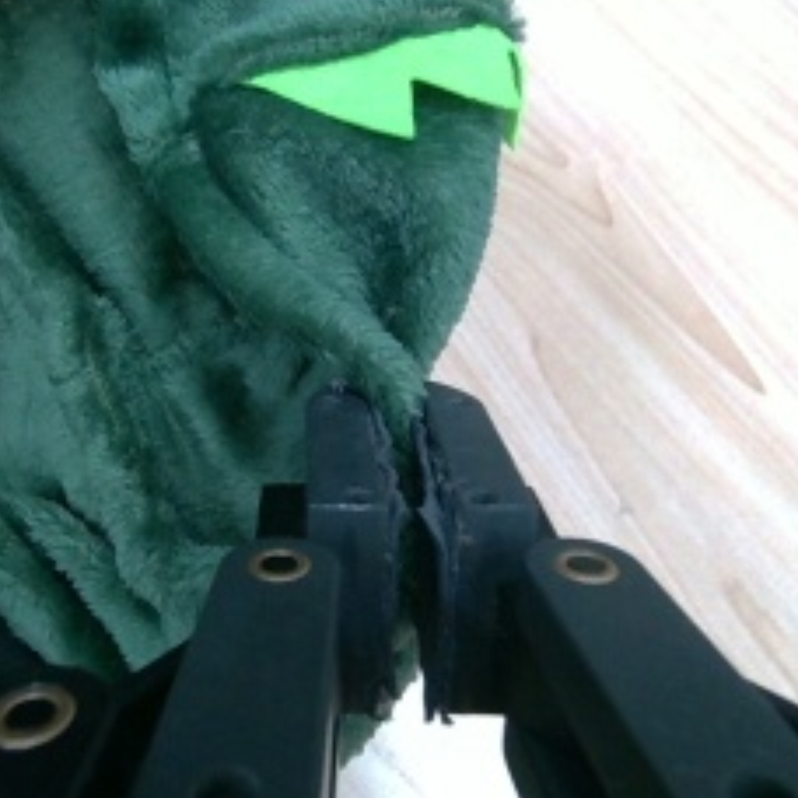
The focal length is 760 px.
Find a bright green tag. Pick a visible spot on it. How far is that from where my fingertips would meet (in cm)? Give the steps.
Where the fingertips would meet: pixel (384, 439), depth ≈ 11.2 cm
Bright green tag: pixel (355, 89), depth ≈ 9.1 cm
Ahead = object depth - fingertip depth = 9.1 - 11.2 = -2.1 cm
Right of the fingertips ≈ -0.5 cm
Down from the fingertips ≈ -4.3 cm
Distance = √(ahead² + right² + down²) = √((-2.1)² + (-0.5)² + (-4.3)²) = 4.8 cm
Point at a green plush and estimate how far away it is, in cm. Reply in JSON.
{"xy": [120, 246], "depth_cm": 12.0}
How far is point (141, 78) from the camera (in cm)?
9.4
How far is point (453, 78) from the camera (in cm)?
9.2
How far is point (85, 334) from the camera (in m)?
0.121
